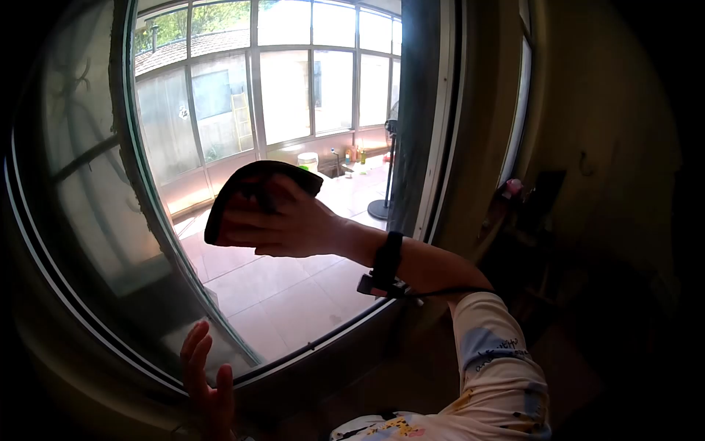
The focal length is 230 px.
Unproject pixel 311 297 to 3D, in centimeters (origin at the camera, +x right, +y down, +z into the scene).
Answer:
(-26.6, 58.9, 169.9)

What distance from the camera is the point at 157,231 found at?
0.332 m

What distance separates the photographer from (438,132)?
504 mm

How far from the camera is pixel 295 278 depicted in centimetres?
186.2

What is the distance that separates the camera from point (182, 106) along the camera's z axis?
416.5 centimetres

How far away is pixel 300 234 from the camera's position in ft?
0.960

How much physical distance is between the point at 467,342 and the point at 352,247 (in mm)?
200

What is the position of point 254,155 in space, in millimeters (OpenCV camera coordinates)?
(-1401, -1037, 3202)

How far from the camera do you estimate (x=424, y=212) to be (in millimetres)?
665

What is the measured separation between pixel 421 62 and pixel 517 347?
630 millimetres

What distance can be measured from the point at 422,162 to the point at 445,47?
1.105 ft

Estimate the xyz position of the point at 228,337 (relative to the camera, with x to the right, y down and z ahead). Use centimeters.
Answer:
(-36.9, 36.2, 57.7)

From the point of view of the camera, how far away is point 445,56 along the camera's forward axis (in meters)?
0.393

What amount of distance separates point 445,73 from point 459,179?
0.268m

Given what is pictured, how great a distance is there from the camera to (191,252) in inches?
78.98

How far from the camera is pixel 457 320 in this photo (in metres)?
0.252
